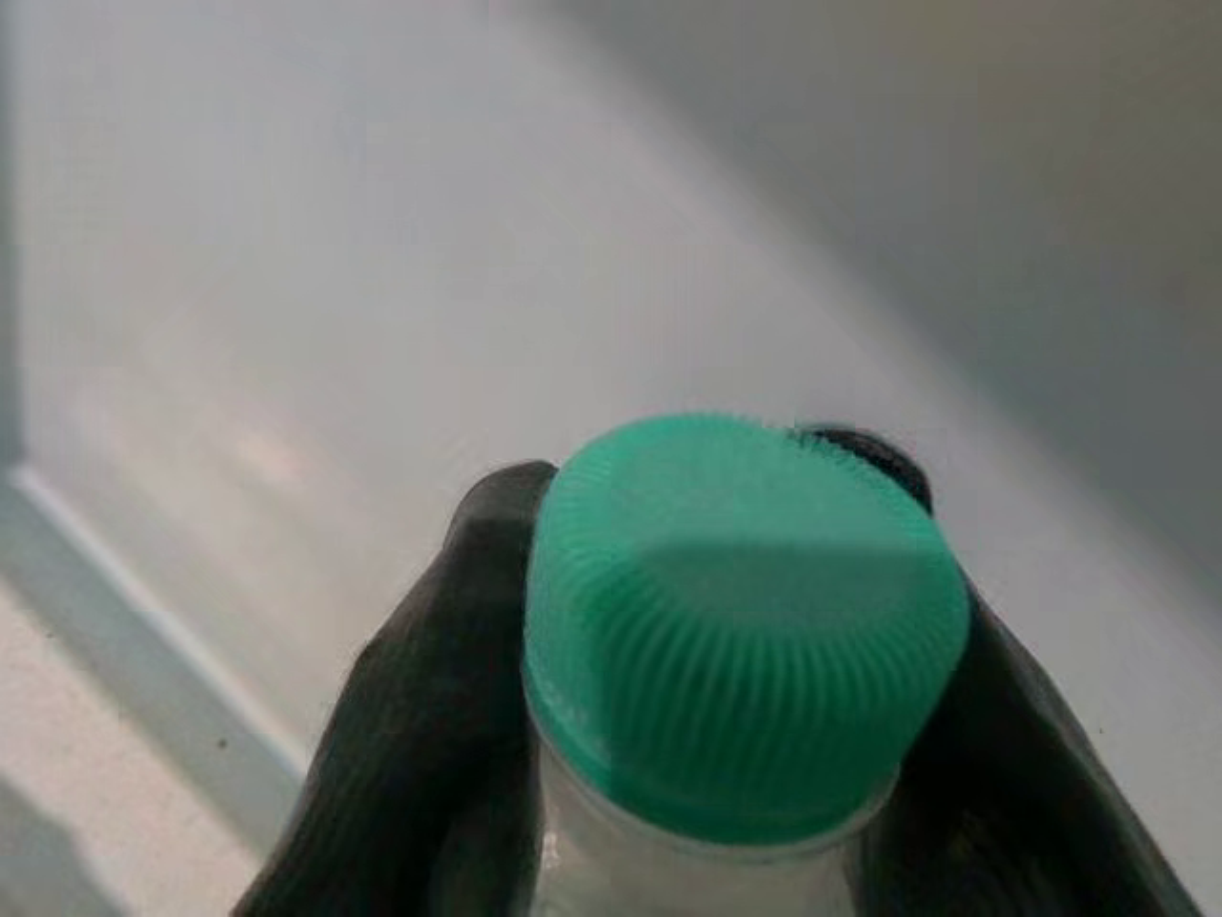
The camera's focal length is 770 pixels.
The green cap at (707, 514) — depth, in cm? Approximately 6.2 cm.
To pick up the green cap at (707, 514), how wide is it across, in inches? Looks like 1.3 in.
